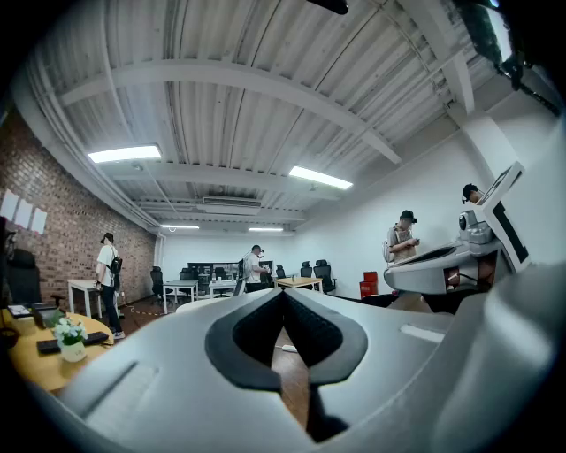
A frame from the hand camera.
between pixel (295, 233) and pixel (318, 162) which is further from camera Pixel (295, 233)
If I'm looking through this camera, how far away is pixel (267, 154)? 2.16 m
What is the distance between the camera and pixel (217, 135)? 1.63 m
What is the depth value of pixel (387, 226)? 2.33 m
